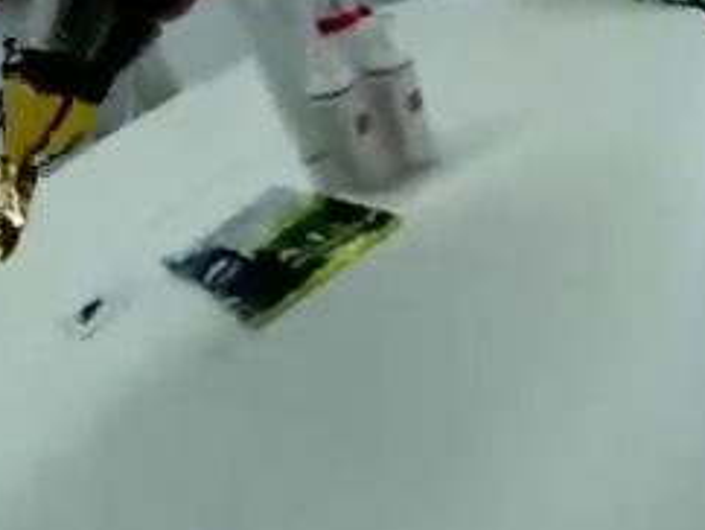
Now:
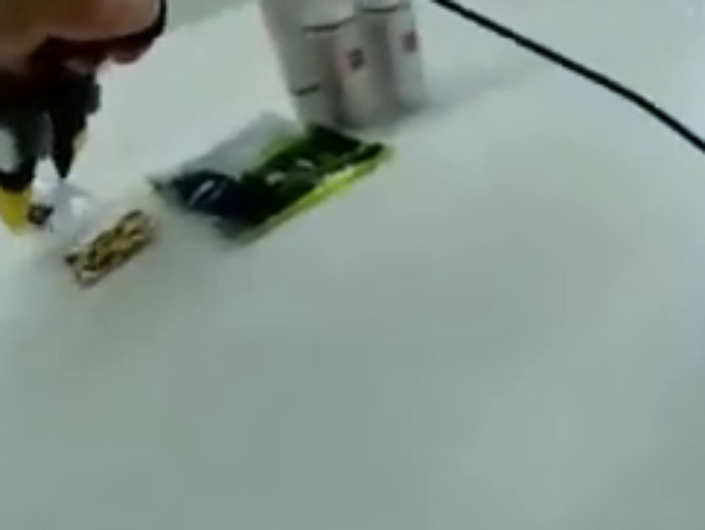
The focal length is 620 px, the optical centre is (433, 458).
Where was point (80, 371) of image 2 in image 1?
[111, 454]
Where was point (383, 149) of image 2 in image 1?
[392, 218]
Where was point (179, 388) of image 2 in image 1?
[208, 470]
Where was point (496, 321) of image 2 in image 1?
[515, 383]
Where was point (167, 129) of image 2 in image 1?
[178, 203]
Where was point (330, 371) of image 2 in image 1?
[354, 446]
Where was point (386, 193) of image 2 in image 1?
[398, 254]
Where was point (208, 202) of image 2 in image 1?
[223, 281]
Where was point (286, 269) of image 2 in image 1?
[306, 343]
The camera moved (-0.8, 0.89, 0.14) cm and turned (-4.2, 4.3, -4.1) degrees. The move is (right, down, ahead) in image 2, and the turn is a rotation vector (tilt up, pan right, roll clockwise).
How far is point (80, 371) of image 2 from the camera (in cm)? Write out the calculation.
Same point in image 1: (111, 454)
Lens distortion: too large to triangulate
Depth ≈ 27.4 cm
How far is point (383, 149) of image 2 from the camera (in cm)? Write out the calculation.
Same point in image 1: (392, 218)
Lens distortion: too large to triangulate
Depth ≈ 34.8 cm
